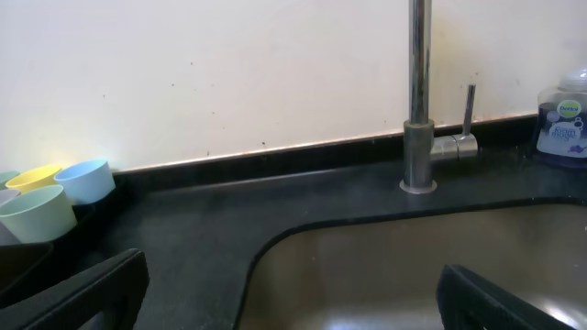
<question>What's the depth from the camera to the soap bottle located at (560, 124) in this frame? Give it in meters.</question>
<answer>0.385 meters.</answer>
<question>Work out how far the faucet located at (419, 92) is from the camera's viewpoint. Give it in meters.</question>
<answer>0.351 meters.</answer>
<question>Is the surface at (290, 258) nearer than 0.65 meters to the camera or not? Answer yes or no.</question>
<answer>Yes.</answer>
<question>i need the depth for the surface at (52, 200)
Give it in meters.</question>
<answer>0.389 meters.</answer>
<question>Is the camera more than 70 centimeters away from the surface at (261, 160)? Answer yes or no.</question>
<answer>No.</answer>
